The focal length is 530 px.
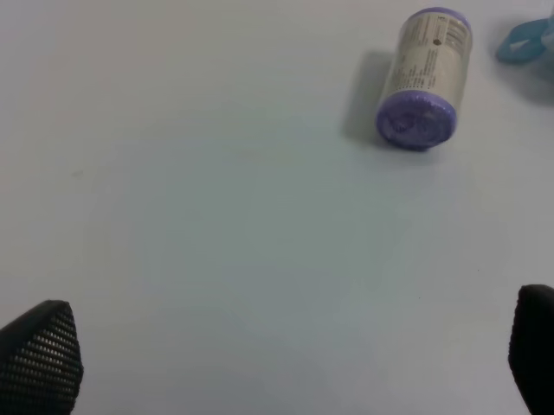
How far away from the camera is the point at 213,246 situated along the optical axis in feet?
1.347

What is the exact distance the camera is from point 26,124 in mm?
484

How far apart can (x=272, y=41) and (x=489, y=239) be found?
0.941 feet

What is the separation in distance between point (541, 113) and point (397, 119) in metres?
0.148

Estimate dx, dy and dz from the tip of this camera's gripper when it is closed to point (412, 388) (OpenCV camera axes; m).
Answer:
(0.084, 0.090, 0.229)

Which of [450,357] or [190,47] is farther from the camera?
[190,47]

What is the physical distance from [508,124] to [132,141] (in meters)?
0.333

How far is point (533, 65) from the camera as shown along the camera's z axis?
1.664ft

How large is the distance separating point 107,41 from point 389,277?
0.371 metres

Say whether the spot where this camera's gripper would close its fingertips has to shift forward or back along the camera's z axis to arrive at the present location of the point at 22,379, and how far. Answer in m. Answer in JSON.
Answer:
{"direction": "back", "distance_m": 0.023}

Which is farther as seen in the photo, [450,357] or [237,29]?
[237,29]

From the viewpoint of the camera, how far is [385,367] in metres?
0.357

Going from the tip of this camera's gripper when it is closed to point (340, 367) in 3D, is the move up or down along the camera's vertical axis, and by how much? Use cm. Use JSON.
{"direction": "down", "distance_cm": 7.9}

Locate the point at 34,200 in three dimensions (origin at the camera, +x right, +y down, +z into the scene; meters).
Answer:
(-0.202, -0.007, 0.438)

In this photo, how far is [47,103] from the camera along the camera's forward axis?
19.60 inches

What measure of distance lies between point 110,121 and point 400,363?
324 mm

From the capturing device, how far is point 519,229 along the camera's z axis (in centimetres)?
41.2

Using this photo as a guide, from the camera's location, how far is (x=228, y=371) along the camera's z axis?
358 millimetres

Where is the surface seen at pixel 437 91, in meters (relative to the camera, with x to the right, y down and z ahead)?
(0.122, -0.091, 0.409)

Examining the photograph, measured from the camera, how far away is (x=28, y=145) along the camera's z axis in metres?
0.470

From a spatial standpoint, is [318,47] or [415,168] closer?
[415,168]

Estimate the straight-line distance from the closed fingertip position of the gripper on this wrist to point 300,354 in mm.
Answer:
254

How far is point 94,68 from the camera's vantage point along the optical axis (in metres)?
0.522

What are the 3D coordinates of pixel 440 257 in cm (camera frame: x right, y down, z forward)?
(12.1, 3.7, 40.1)

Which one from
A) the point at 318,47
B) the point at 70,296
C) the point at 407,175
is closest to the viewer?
the point at 70,296

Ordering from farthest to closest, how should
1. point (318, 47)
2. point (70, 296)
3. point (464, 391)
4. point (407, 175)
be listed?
point (318, 47), point (407, 175), point (70, 296), point (464, 391)

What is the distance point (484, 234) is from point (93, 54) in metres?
0.405
